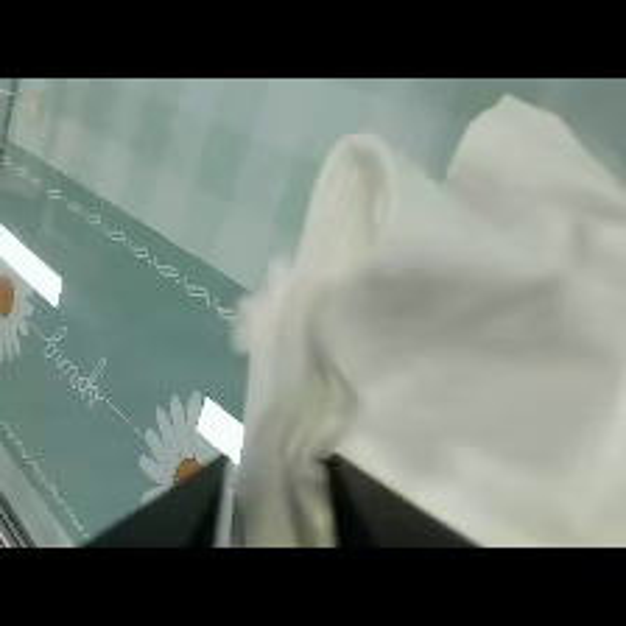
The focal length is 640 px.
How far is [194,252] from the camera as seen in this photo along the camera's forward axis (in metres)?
0.41

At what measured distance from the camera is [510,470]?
253 millimetres

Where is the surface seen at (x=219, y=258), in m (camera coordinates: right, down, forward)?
(-0.032, -0.054, 0.389)

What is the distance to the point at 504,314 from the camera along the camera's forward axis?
0.25 m

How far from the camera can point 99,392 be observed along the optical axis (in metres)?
0.51

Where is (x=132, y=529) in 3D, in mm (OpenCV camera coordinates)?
(-30, 39, 137)

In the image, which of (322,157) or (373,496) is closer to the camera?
(373,496)

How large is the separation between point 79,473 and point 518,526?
15.37 inches

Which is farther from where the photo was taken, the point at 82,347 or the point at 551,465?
the point at 82,347

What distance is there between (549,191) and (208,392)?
9.12 inches

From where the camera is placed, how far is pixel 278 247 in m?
0.35

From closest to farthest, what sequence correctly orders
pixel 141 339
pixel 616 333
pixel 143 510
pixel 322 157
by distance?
pixel 143 510, pixel 616 333, pixel 322 157, pixel 141 339

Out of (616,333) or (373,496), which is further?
(616,333)

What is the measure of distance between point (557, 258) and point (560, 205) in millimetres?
20

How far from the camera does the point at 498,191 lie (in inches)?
10.11

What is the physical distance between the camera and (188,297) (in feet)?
1.36

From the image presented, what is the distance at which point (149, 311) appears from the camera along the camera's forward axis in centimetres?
44.9

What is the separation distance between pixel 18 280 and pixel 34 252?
0.152ft

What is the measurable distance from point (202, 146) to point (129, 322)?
0.14m

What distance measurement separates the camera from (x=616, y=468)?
9.02 inches

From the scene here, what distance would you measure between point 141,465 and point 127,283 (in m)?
0.13

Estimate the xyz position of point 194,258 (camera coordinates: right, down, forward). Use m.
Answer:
(-0.049, -0.057, 0.408)

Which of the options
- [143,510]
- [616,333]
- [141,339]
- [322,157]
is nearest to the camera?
[143,510]
